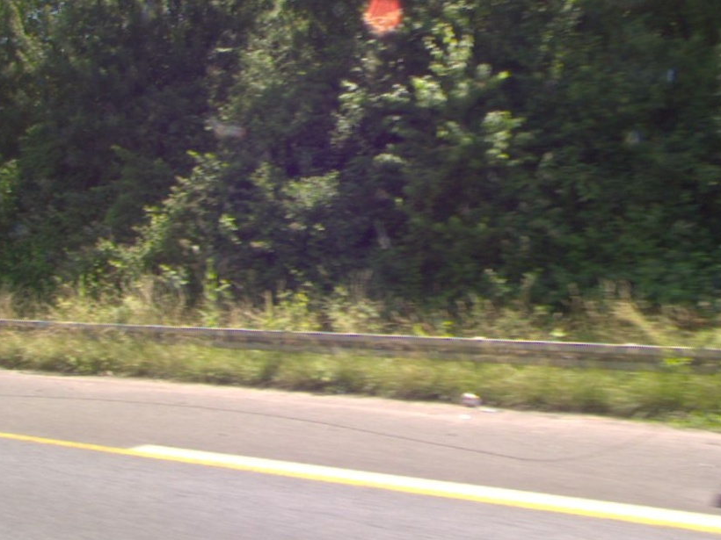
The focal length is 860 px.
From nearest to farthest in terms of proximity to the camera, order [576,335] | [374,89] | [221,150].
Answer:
1. [576,335]
2. [374,89]
3. [221,150]

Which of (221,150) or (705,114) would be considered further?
(221,150)

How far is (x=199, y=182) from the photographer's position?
706 inches

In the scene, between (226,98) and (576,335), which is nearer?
(576,335)

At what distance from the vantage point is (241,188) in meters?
18.4

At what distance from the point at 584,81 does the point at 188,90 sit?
10096 mm

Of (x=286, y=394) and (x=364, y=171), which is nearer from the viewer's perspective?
(x=286, y=394)

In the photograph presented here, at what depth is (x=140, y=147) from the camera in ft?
69.5

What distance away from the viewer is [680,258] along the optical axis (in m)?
13.5

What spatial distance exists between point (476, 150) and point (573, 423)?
6689 mm

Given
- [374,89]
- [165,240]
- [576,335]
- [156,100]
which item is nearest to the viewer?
[576,335]

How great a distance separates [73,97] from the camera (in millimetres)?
23317

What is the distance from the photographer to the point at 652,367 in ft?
34.0

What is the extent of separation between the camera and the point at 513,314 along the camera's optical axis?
13227 millimetres

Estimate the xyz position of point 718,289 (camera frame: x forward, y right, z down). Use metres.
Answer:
(13.20, 5.31, 0.28)

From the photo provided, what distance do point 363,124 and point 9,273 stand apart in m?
9.46

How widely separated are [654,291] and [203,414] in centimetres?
690

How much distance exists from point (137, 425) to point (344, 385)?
357 centimetres

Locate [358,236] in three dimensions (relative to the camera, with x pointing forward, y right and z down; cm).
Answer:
(1641, -7, -62)

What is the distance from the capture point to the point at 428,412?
1015cm

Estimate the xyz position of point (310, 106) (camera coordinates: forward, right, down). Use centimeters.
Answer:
(1859, -109, -340)

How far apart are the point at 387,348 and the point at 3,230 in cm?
1385

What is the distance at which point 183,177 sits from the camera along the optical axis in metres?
20.6
